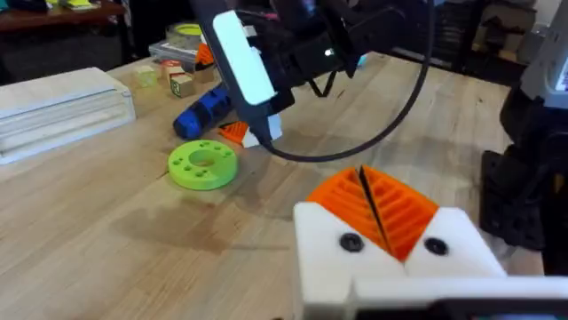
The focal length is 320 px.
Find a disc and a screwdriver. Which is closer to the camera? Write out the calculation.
Disc: pixel (202, 164), depth ≈ 43.5 cm
Screwdriver: pixel (205, 109), depth ≈ 49.6 cm
Depths: 43.5 < 49.6
Closer to the camera: disc
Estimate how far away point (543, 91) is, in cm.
34.3
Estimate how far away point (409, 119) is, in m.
0.62
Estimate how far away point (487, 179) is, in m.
0.46
